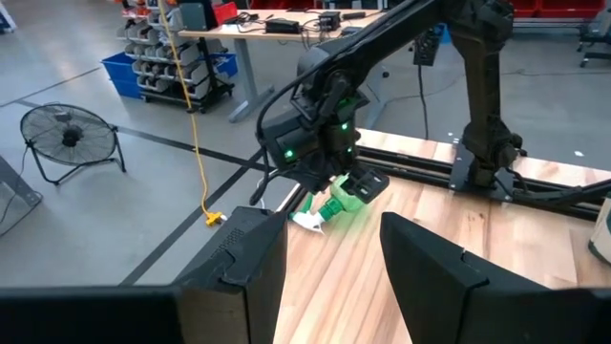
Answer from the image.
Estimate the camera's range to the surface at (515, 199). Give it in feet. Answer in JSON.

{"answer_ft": 2.1}

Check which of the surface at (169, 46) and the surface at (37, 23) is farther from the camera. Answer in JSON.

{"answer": "surface at (37, 23)"}

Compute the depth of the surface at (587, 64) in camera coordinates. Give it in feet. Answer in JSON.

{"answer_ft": 10.3}

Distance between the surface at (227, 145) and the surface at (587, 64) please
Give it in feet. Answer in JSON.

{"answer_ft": 12.1}

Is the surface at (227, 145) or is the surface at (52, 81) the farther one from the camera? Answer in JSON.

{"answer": "surface at (52, 81)"}

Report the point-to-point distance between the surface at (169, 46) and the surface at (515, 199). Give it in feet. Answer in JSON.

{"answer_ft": 9.3}

